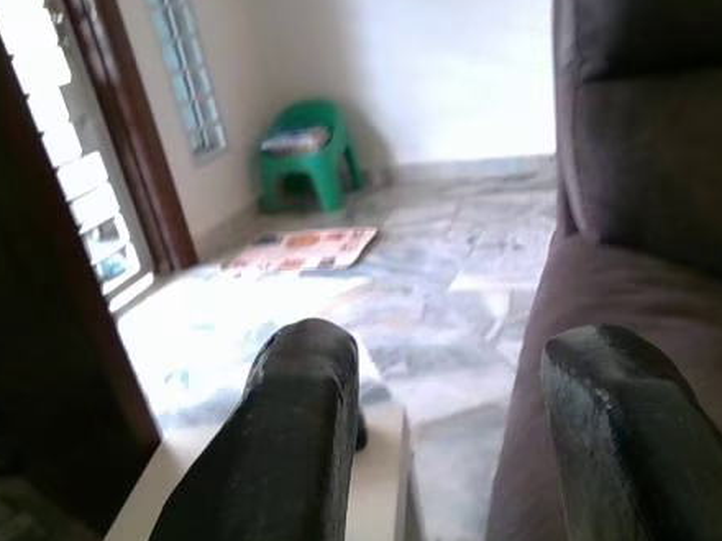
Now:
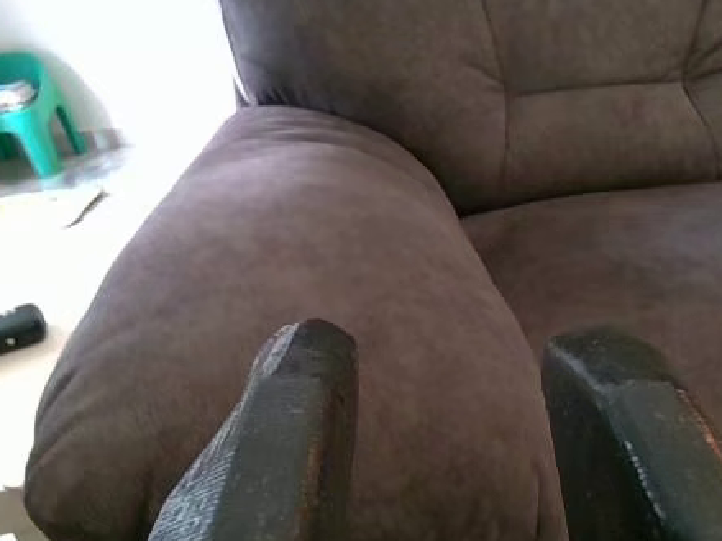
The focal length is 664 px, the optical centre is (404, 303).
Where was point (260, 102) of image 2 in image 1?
[602, 241]
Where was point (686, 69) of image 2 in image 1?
out of view
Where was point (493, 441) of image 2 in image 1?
out of view
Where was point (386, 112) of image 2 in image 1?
out of view
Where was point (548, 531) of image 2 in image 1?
out of view
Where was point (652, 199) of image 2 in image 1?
out of view
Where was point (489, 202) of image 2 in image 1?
out of view
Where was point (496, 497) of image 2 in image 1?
out of view
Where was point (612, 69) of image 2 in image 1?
out of view
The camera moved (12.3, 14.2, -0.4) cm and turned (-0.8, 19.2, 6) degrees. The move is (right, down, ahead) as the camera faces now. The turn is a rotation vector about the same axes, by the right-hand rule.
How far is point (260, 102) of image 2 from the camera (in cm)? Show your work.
Same point in image 1: (602, 241)
Lens distortion: small
With the camera's turn undone = (602, 241) rotated by (0.8, -19.2, -6) degrees = (367, 226)
Parallax in y = 226 - 102 = 124 px
Pixels from centre = 226 - 303 = -77 px
Depth = (focal length * move down - pixels from centre * move ahead) / parallax = (664 * 14.2 - (-77) * (-0.4)) / 124 = (9428.8 - 30.8) / 124 = 9398 / 124 = 75.8 cm
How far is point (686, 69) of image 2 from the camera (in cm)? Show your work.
Same point in image 1: out of view, so can't triangulate
Depth by eye ≈ 77.8 cm
